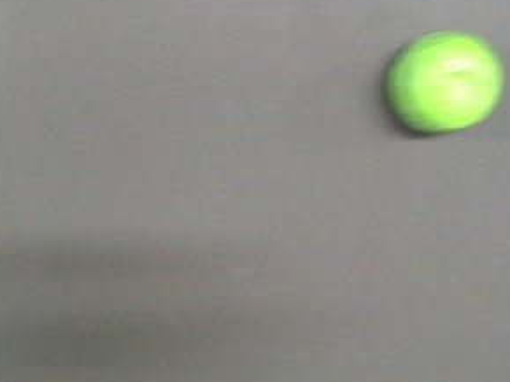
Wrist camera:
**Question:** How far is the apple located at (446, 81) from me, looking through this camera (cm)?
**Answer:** 46.1 cm

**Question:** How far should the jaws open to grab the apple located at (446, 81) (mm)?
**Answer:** 84 mm

